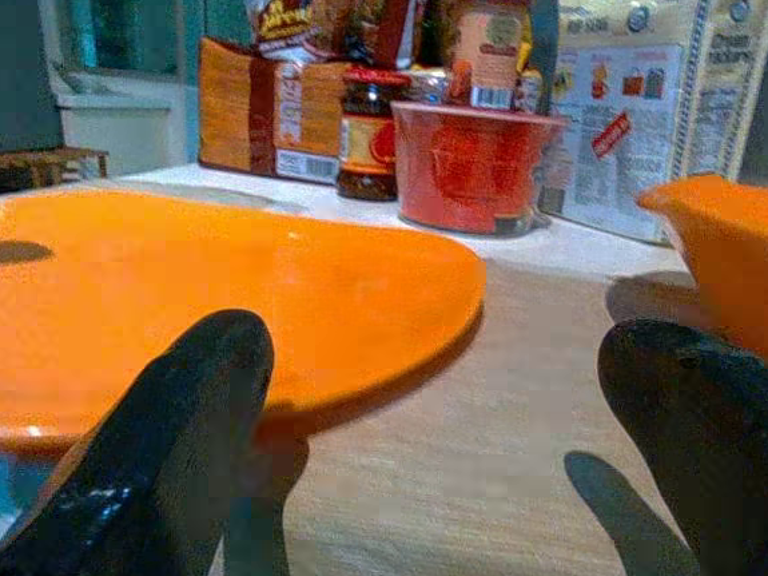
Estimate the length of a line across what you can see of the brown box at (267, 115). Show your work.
Real span ≈ 10.6 cm
Edge pixels: (260, 174), (275, 60)
Span in pixels = sqrt((275 - 260)^2 + (174 - 60)^2) = 115 px
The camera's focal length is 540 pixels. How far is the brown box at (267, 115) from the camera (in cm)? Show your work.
Depth = focal length * real span / span in pixels = 540 * 10.6 / 115 = 49.8 cm
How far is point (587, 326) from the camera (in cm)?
22.8
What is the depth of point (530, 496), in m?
0.126
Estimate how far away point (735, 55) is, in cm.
35.6
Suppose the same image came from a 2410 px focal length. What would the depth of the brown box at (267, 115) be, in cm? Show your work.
Depth = focal length * real span / span in pixels = 2410 * 10.6 / 115 = 222.1 cm
